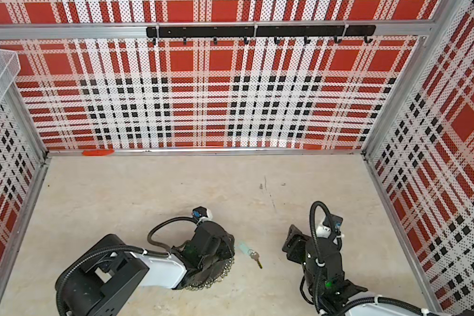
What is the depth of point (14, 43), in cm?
96.6
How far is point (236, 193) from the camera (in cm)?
112.7
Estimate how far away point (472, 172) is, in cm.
82.0
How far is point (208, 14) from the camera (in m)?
0.91
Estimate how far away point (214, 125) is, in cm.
123.8
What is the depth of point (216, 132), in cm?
126.2
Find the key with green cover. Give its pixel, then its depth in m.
(253, 255), 0.979 m
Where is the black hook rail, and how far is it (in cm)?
(336, 31), 89.8 cm
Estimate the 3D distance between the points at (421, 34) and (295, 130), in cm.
45.0
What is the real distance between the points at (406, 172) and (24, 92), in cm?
122.3
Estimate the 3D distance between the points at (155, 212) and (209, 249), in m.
0.34
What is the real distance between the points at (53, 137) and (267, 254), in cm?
84.5
